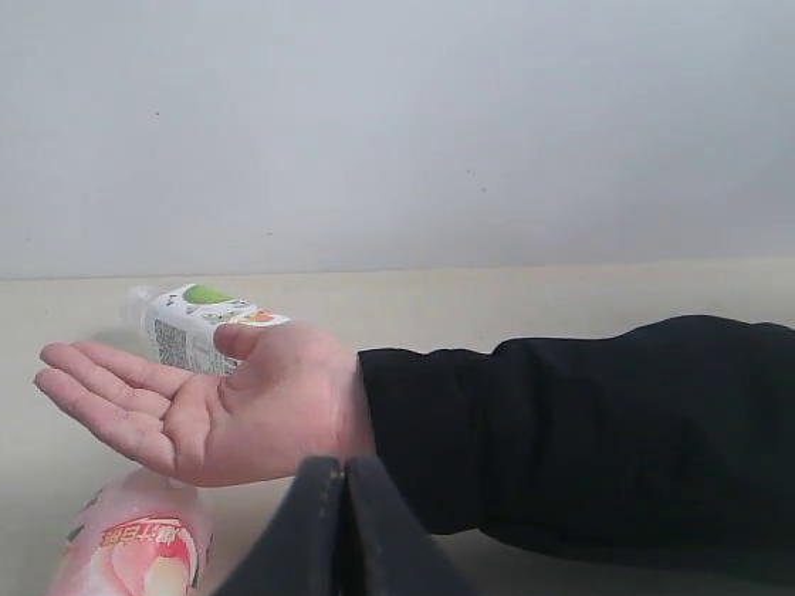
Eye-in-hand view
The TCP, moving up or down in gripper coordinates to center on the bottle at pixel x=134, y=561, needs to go 0.136 m down.
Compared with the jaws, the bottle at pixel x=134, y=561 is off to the left.
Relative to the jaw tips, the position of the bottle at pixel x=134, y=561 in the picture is lower.
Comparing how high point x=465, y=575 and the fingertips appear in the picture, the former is lower.
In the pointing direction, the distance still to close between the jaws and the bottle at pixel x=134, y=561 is 0.150 m.
